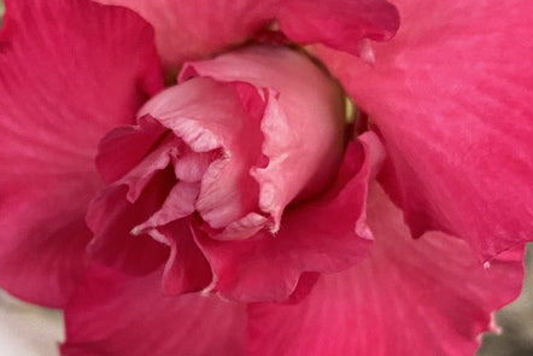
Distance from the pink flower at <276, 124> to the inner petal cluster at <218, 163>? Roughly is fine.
7 mm
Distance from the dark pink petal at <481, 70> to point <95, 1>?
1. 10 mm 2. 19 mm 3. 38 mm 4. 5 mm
3
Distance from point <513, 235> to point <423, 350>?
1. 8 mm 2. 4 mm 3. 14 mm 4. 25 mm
4
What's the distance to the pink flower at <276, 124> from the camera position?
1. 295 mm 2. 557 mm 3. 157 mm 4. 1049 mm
3
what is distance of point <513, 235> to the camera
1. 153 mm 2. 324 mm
1
